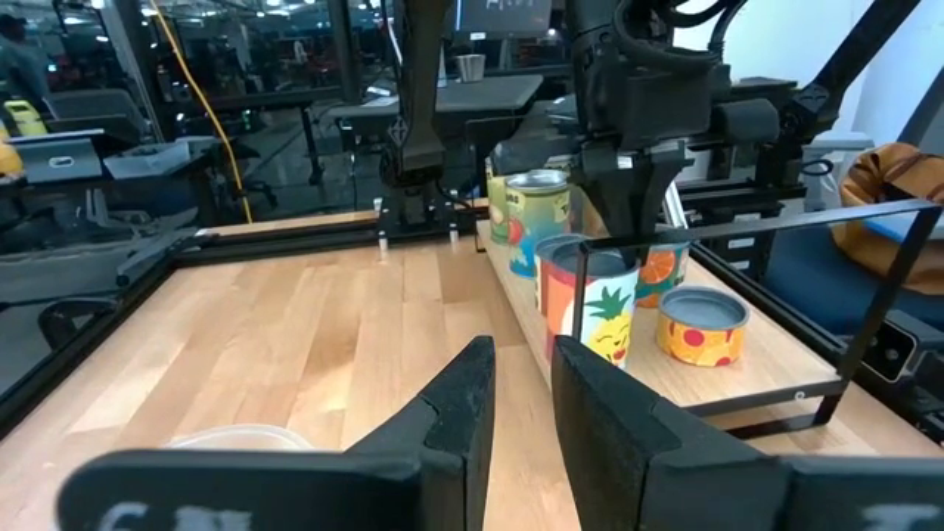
How far to the left or right of where the gripper is pointing is the pineapple label at 590,301? Round it.
Answer: 6 cm right.
How far ahead of your fingertips is the pineapple label at 590,301, counting only the way the gripper faces? Round it.
Answer: 19 cm.
